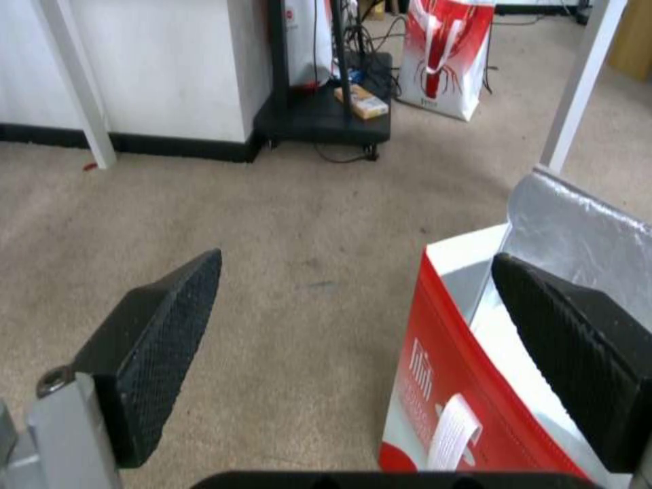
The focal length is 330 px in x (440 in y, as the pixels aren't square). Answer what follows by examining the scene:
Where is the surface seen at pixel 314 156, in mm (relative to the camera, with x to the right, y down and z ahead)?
(-39, -206, 1004)

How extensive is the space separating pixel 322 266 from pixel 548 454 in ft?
1.803

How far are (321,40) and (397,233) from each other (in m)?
0.541

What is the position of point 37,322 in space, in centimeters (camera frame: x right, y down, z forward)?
(-53.8, 10.5, 60.5)

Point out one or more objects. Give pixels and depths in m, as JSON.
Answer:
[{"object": "bag", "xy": [435, 353], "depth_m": 0.250}]

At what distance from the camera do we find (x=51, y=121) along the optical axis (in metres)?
1.023

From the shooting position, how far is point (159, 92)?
0.918 metres

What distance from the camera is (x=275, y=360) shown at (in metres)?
0.549

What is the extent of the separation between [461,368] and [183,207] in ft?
2.559

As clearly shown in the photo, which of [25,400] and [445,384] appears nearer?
[445,384]

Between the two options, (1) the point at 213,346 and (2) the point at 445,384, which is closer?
(2) the point at 445,384

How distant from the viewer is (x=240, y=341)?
0.575 metres

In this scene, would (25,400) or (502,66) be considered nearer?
(25,400)

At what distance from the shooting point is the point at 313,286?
0.663m

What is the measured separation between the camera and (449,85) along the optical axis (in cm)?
114.3

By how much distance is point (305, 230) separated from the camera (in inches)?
30.58

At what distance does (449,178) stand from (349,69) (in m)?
0.534

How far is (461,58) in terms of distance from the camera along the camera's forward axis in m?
1.087
